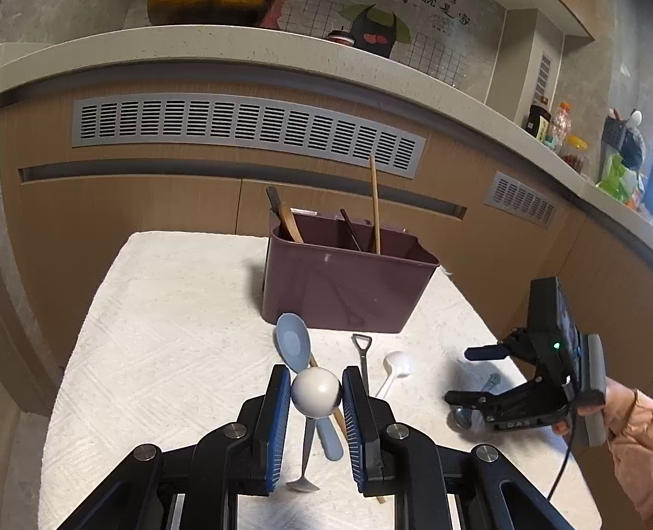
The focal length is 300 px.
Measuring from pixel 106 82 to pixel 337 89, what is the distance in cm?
36.1

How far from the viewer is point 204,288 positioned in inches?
13.61

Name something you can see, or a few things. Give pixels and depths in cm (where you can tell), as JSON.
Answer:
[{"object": "thin metal spoon", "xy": [307, 450]}, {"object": "blue spoon", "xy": [292, 339], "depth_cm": 29.2}, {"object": "white towel", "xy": [168, 331], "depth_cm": 27.0}, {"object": "countertop", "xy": [265, 54], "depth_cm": 33.1}]

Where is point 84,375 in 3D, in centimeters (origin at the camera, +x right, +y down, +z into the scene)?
(-22.1, 9.5, 19.1)

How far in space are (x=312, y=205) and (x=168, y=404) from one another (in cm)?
38.4

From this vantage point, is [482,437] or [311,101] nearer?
[482,437]

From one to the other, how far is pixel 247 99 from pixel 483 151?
445 mm

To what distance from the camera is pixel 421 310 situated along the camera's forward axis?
423 millimetres

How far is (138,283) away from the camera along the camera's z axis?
313 mm

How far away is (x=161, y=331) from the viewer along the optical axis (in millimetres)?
267

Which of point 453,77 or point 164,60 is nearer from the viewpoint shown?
point 164,60

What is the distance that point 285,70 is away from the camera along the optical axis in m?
0.37

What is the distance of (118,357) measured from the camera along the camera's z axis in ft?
0.73

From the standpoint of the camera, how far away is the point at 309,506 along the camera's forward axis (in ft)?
0.54

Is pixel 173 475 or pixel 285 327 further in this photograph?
pixel 285 327

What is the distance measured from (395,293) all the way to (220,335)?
19.3 centimetres

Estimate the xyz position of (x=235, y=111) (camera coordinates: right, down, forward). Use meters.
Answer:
(-0.130, -0.230, 0.386)

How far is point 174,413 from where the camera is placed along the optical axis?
19.9cm
